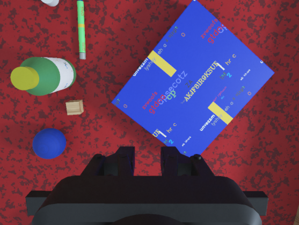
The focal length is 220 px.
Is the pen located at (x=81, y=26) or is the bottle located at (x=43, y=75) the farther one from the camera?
That would be the pen.
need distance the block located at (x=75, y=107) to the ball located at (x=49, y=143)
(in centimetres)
I get 7.6 centimetres.
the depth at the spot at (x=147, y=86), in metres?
0.360 metres from the camera.
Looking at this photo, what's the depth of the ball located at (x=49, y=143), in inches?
Roughly 14.9 inches from the viewpoint.
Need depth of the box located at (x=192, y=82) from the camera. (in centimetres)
36.1 centimetres from the camera.
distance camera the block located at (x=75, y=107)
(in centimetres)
About 39.4 centimetres from the camera.
